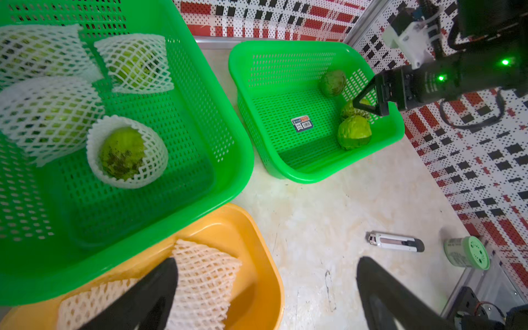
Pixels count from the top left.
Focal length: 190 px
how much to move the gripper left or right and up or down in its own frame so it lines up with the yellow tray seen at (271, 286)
right by 0.6 centimetres, down by 16.6 centimetres

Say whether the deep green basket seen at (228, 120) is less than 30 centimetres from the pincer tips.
yes

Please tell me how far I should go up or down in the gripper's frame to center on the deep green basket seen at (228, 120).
up by 2.0 centimetres

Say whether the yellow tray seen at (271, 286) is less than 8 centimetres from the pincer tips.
no

